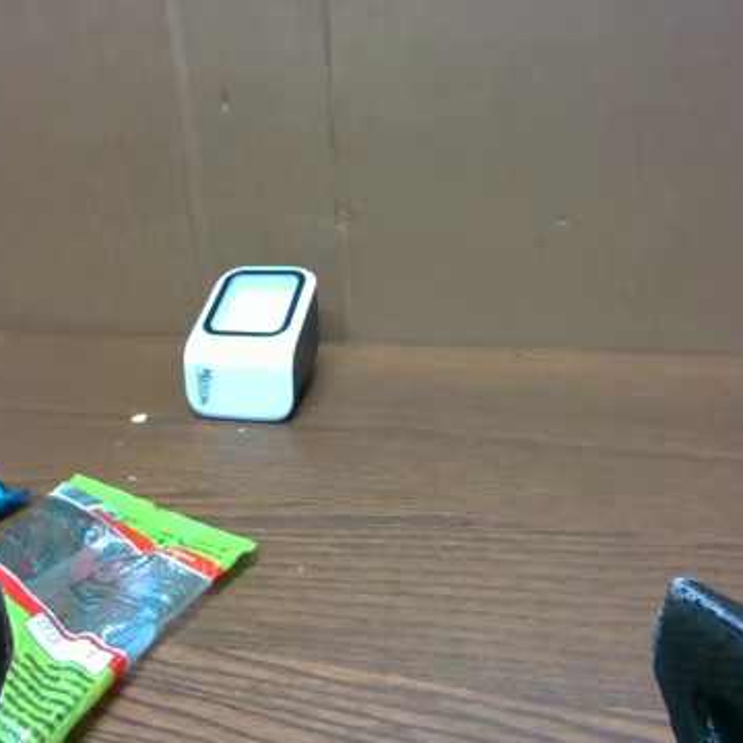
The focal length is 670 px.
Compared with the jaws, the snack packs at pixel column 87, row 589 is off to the left.
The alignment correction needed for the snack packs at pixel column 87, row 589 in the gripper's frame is 12.6 cm left and 17.6 cm down.
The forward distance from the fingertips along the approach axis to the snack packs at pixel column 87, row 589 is 19.4 cm.
